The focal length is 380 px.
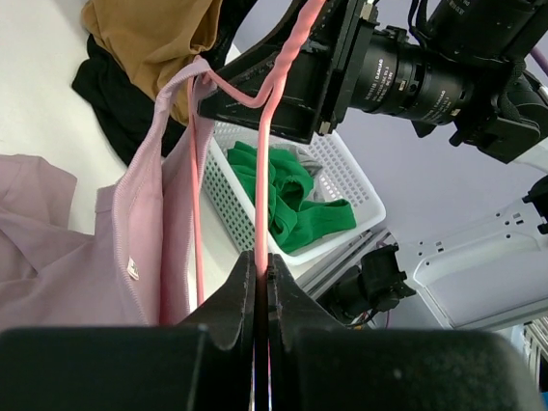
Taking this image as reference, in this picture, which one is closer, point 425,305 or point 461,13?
point 461,13

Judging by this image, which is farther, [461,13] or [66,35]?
[66,35]

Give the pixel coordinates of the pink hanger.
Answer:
(261, 159)

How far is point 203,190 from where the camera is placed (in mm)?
601

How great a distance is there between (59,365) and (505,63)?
1.054ft

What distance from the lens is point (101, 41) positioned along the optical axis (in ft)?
2.030

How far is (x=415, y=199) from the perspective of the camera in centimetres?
87.5

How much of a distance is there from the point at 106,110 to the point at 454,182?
2.289 ft

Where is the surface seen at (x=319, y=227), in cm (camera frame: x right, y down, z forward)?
(7.4, 3.5, 60.9)

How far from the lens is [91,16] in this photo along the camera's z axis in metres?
0.614

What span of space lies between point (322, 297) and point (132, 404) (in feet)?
2.135

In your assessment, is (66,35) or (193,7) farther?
(66,35)

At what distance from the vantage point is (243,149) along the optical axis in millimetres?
597

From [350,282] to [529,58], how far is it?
48.8 centimetres

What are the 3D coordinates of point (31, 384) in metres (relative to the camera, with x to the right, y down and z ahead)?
(-0.020, 0.015, 0.031)

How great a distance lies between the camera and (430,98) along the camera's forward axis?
28.3 centimetres

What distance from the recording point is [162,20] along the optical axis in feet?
1.791

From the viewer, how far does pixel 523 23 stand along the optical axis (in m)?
0.245
